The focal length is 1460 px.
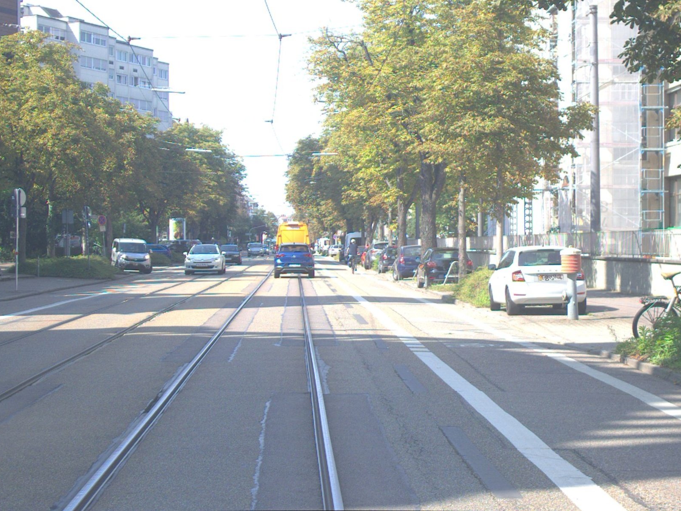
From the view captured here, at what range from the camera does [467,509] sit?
8331mm

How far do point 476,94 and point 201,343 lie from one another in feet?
56.6

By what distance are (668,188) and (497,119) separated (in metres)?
35.6

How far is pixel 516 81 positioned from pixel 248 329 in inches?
548

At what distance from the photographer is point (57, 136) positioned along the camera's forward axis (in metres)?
61.0

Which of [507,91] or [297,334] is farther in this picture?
[507,91]

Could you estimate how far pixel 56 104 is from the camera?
62.7 metres

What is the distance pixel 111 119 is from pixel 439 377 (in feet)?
160

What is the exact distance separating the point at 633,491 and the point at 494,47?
28741 millimetres

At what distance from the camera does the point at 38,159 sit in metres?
65.6

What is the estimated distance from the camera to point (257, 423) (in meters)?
12.2

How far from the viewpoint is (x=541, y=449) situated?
10797mm

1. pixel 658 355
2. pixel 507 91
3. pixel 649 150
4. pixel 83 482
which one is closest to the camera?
pixel 83 482

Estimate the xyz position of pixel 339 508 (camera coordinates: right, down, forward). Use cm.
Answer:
(-1, 147, 852)

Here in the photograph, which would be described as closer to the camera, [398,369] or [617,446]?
[617,446]

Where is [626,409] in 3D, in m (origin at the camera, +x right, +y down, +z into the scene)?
(2.68, 1.43, 13.67)

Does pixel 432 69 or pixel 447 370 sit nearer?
pixel 447 370

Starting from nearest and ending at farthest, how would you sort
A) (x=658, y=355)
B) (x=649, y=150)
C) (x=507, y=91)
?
(x=658, y=355)
(x=507, y=91)
(x=649, y=150)

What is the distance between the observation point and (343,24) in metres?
54.0

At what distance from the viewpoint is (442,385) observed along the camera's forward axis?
15.4 meters

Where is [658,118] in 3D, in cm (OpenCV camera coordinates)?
(1527, -654, 7008)

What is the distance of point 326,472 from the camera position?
956 cm

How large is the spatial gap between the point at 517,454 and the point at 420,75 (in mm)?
36146
